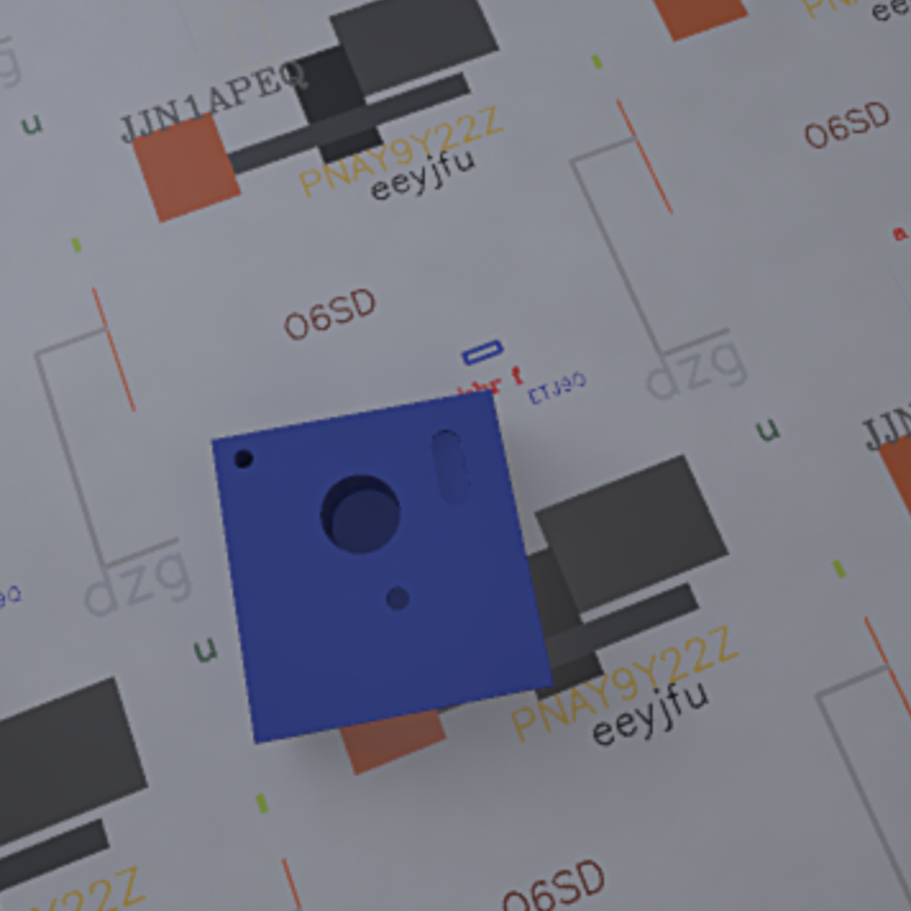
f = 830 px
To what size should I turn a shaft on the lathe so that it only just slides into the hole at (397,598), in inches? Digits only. 0.3
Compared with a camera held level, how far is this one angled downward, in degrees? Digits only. 78
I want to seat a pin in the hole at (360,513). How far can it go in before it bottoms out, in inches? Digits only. 1.4
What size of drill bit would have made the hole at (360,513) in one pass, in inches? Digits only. 1.1
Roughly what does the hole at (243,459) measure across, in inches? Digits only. 0.3
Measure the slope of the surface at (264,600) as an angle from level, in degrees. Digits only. 0
